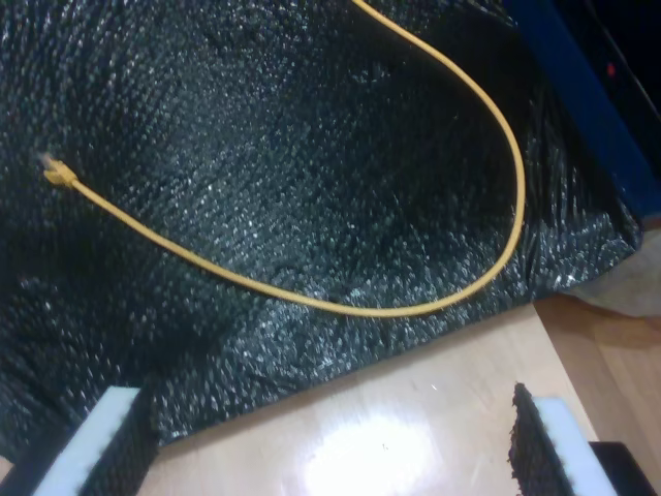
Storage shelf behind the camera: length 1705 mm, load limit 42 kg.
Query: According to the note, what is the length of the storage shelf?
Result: 1705 mm
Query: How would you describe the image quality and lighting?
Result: Slightly soft and grainy, with bright glare at the bottom.
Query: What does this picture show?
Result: A yellow cable with a connector at one end lies in a curve on a shiny black textured sheet, with gripper fingers at the bottom edge and a blue object at the upper right.
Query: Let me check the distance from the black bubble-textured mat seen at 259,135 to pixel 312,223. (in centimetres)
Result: 9.5 centimetres
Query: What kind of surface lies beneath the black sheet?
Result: The sheet lies on a pale, glossy, wood-like surface.
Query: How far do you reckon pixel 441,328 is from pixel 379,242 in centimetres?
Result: 8.5 centimetres
